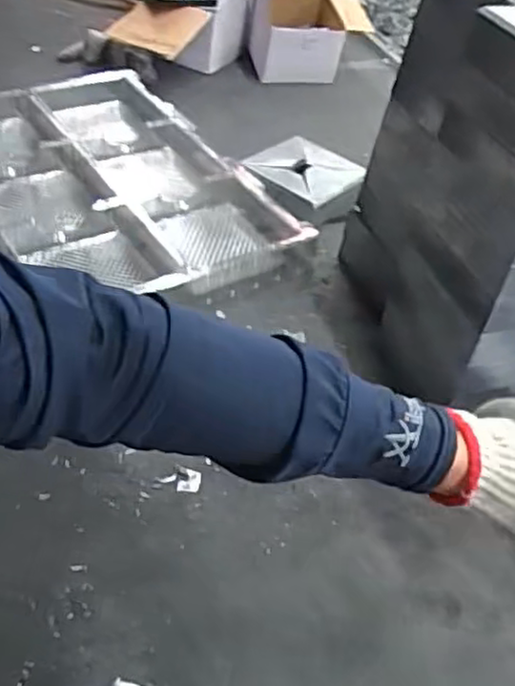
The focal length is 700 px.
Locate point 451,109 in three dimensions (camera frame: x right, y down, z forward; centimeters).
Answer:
(15.3, -18.5, 54.7)

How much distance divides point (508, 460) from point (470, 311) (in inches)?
6.94

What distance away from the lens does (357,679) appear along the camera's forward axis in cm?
48.1

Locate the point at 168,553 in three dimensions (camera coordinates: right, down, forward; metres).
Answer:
(-0.068, 0.159, 0.535)

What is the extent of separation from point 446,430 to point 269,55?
893 millimetres

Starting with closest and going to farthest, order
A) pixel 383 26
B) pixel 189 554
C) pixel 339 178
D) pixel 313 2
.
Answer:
pixel 189 554, pixel 339 178, pixel 313 2, pixel 383 26

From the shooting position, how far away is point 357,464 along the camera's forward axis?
42.6cm

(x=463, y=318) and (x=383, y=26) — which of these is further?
(x=383, y=26)

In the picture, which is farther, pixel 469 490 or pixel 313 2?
pixel 313 2

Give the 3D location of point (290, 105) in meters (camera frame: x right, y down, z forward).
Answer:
(0.054, -0.391, 1.139)

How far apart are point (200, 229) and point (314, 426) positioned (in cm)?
49.1

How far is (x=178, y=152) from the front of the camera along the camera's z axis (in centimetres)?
94.2

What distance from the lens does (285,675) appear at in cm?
47.9

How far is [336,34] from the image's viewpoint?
1.120m

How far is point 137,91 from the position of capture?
1.037 metres

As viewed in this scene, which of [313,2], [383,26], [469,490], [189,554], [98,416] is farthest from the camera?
[383,26]

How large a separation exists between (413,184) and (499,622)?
379mm

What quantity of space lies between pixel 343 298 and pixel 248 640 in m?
0.406

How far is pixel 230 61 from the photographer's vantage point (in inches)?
45.60

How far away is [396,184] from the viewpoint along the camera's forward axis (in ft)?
2.279

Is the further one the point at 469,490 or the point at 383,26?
the point at 383,26

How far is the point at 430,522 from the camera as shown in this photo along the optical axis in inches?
22.82

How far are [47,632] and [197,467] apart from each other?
6.76 inches
